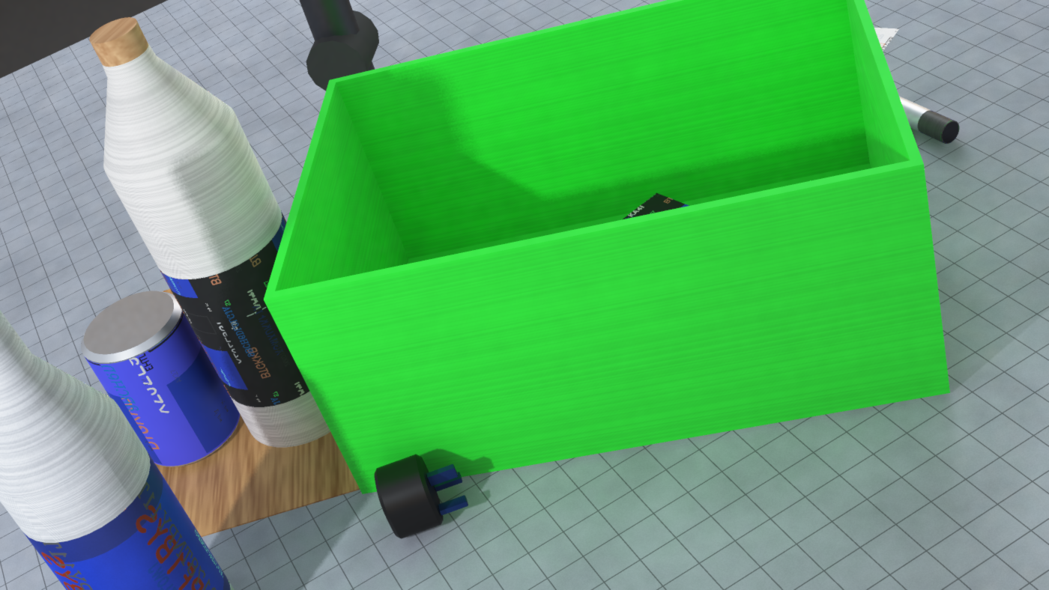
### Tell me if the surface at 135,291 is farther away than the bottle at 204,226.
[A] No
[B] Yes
B

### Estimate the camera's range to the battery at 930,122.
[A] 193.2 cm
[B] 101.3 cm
B

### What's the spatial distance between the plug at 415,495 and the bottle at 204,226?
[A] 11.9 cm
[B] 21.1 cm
B

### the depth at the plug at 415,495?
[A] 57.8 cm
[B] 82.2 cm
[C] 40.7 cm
B

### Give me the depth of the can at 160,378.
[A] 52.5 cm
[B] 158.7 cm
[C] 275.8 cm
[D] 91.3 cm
D

